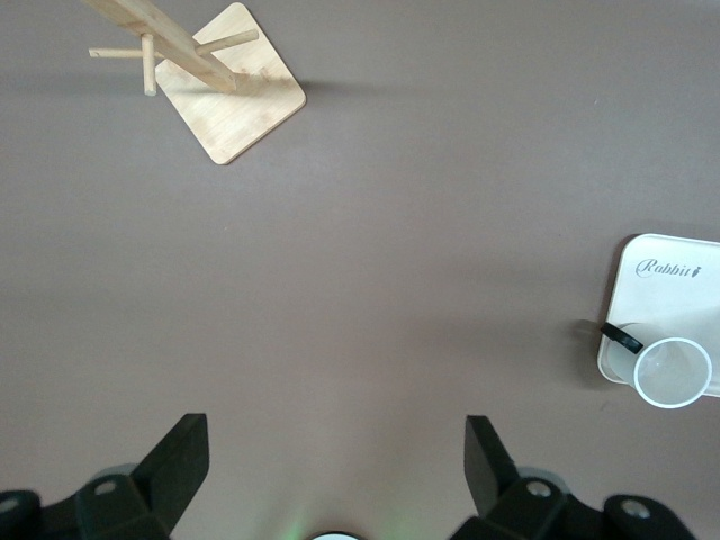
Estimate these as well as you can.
So is pixel column 602, row 457 further from the camera than 90 cm, would you say? Return a boolean.
=> False
the depth at pixel column 669, row 150? Use a full sentence.
=> Measured from the camera, pixel column 669, row 150 is 58.9 cm away.
Determine whether pixel column 527, row 218 is located at a distance greater than 30 cm from the camera. Return a boolean.
=> True
does pixel column 630, row 66 sit further than 40 cm away from the lens
Return a boolean.
=> True
In this photo, does pixel column 249, row 156 lie less than 130 cm from the point the shot was taken from? Return a boolean.
=> True
What is the Euclidean distance between pixel column 249, row 156 and pixel column 97, row 347? Use a full sentence.
=> From pixel column 249, row 156 to pixel column 97, row 347 it is 38.2 cm.
Say the depth of pixel column 379, row 125. Use a full sentence.
=> From the lens, pixel column 379, row 125 is about 60.3 cm away.
What's the depth of pixel column 97, row 347 in this frame? Use a full sentence.
=> The depth of pixel column 97, row 347 is 67.6 cm.
